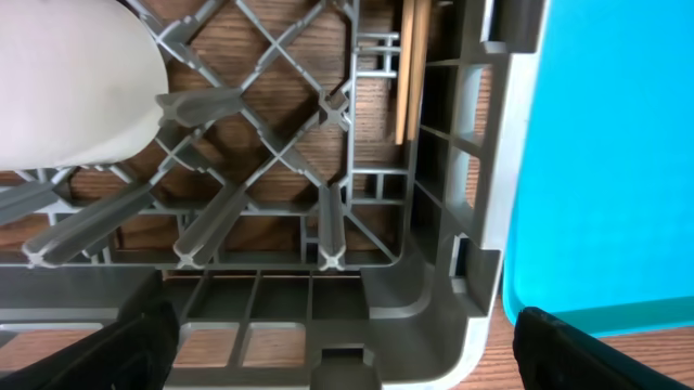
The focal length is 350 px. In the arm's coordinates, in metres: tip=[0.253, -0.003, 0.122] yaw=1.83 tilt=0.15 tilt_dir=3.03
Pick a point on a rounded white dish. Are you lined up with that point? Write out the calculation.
Rounded white dish: at (65, 87)
Spot straight below the gripper: (339, 253)
Offset right in the image ~ -0.086 m
Offset up in the image ~ 0.059 m
Image right, in the arm's axes = (cos(yaw), sin(yaw)) = (cos(1.83), sin(1.83)) = (-0.256, 0.967)
Image up, in the arm's axes = (-sin(yaw), cos(yaw)) = (-0.967, -0.256)
Move = offset right * image right + offset up * image up = -0.086 * (-0.256, 0.967) + 0.059 * (-0.967, -0.256) = (-0.035, -0.098) m
Target = tip + move = (0.253, -0.003) + (-0.035, -0.098) = (0.218, -0.101) m
Length of the move = sqrt((-0.035)**2 + (-0.098)**2) = 0.104 m
Lined up (within 0.02 m)? 0.104 >= 0.02, so no
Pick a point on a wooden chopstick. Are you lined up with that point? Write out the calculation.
Wooden chopstick: at (405, 70)
Spot straight below the gripper: (339, 253)
Offset right in the image ~ 0.034 m
Offset up in the image ~ 0.066 m
Image right, in the arm's axes = (cos(yaw), sin(yaw)) = (cos(1.83), sin(1.83)) = (-0.256, 0.967)
Image up, in the arm's axes = (-sin(yaw), cos(yaw)) = (-0.967, -0.256)
Move = offset right * image right + offset up * image up = 0.034 * (-0.256, 0.967) + 0.066 * (-0.967, -0.256) = (-0.073, 0.016) m
Target = tip + move = (0.253, -0.003) + (-0.073, 0.016) = (0.180, 0.013) m
Length of the move = sqrt((-0.073)**2 + 0.016**2) = 0.075 m
Lined up (within 0.02 m)? 0.075 >= 0.02, so no
